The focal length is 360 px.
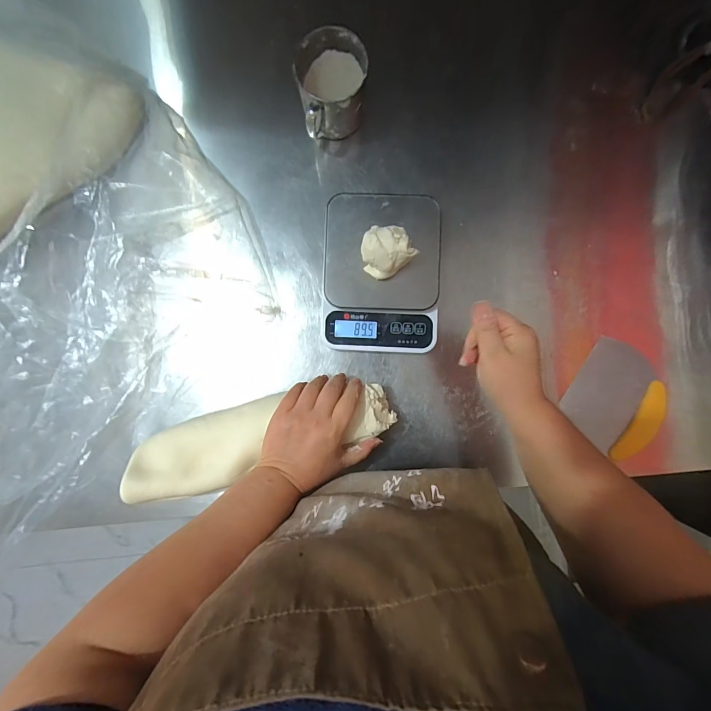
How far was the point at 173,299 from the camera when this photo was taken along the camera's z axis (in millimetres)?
465

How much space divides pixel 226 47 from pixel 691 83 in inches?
24.17

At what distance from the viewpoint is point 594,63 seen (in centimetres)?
45.3

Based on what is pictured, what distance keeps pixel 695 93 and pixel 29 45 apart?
0.81 meters

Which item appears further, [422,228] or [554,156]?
[554,156]

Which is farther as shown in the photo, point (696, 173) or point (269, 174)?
point (696, 173)

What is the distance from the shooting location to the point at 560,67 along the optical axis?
1.482 ft

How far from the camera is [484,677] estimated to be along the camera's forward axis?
0.455ft

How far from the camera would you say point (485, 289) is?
468mm

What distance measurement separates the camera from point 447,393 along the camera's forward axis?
18.48 inches

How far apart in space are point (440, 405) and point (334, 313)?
18.3 cm

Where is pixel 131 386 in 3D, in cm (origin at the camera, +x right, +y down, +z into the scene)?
(-28.6, 3.9, 45.8)

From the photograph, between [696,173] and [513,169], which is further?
[696,173]

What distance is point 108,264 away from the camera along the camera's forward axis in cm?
40.4

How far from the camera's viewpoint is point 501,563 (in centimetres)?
18.2

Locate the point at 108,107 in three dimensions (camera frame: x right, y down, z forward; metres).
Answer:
(-0.306, -0.307, 0.444)

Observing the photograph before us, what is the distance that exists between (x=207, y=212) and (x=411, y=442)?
1.279 ft

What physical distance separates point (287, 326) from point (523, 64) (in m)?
0.45

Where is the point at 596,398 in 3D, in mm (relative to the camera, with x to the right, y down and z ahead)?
(315, 57, 467)

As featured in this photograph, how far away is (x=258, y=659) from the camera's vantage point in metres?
0.14

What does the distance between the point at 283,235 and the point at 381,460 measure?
12.77 inches
